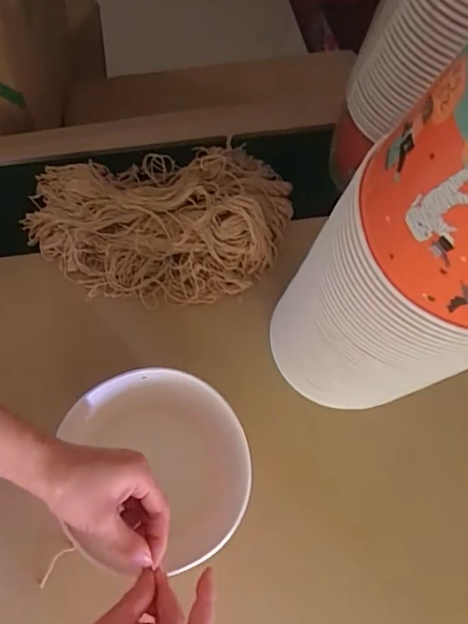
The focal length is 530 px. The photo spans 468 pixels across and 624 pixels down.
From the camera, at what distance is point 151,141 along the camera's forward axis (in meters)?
0.69

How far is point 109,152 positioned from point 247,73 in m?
0.59

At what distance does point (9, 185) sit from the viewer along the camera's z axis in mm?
673

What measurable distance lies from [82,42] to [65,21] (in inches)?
2.59

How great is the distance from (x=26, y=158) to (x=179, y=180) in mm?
220

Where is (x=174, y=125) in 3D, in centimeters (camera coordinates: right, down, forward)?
(-8.4, -25.7, 70.1)

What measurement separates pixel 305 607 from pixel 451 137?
500mm

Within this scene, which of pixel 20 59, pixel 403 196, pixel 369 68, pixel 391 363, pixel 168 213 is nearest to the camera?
pixel 403 196

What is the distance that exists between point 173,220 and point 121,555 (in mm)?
364

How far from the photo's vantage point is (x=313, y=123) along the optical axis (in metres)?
0.73

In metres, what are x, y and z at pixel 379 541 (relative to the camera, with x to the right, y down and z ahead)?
(0.147, 0.236, 0.608)

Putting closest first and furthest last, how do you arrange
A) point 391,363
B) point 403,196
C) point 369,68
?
point 403,196 → point 391,363 → point 369,68

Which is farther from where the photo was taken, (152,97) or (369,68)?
(152,97)

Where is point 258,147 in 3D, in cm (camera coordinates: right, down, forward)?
(2.9, -22.7, 71.5)

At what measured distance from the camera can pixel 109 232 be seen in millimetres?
615

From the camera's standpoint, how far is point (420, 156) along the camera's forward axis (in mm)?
298

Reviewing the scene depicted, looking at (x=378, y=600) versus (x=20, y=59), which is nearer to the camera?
(x=378, y=600)

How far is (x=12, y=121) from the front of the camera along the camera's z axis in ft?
2.42

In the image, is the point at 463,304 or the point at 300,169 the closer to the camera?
the point at 463,304

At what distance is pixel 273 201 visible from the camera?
25.37 inches

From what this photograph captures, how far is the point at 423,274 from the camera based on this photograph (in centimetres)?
32.6

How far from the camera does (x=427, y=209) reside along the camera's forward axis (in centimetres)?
30.0

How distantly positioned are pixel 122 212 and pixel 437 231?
399mm
